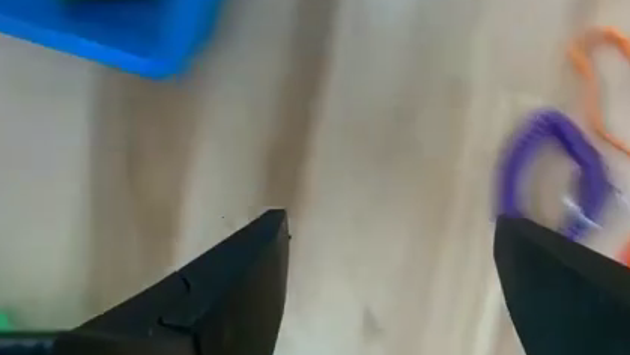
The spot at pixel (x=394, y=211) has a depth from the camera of 19.3cm.
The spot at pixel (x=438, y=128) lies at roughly 18.8cm from the camera.
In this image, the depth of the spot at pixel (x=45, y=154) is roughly 19.9cm.
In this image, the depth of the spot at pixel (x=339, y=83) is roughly 18.9cm.
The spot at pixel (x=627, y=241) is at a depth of 18.8cm.
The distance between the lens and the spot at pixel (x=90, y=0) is 18.7cm.
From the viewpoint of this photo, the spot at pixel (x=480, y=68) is 18.5cm away.
